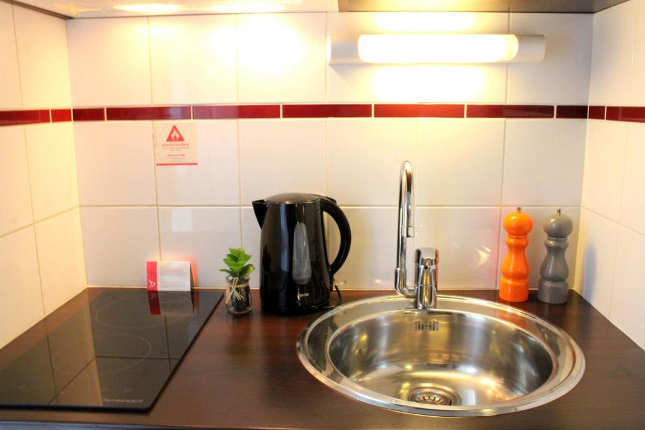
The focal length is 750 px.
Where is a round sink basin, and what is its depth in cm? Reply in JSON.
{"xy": [440, 355], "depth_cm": 155.4}
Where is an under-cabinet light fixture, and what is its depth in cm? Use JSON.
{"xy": [435, 49], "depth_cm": 149.3}
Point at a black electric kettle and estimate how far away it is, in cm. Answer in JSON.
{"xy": [298, 252], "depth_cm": 149.0}
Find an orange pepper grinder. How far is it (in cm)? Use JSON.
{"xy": [515, 258], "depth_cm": 156.5}
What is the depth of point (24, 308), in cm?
146.2
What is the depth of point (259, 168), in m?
1.621
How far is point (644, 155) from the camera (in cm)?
135.6
